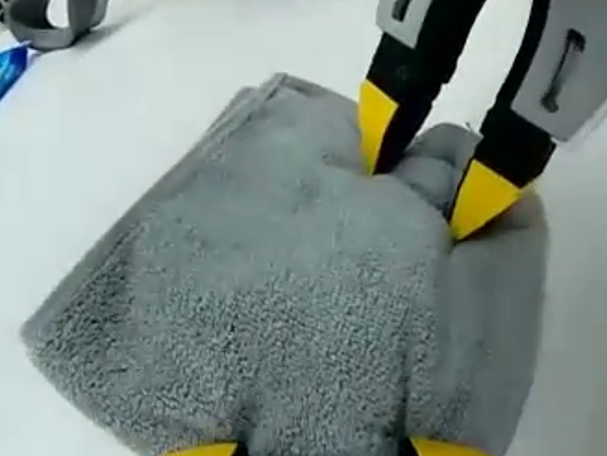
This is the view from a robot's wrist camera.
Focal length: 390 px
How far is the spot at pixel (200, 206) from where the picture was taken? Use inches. approximately 6.0 in
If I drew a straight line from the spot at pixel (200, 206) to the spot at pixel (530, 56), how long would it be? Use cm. approximately 13.1 cm
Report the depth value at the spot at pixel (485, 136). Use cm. approximately 12.4 cm
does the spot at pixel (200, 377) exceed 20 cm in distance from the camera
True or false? false
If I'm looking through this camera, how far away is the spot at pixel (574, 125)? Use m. approximately 0.098 m
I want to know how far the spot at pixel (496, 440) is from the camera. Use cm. approximately 10.8 cm
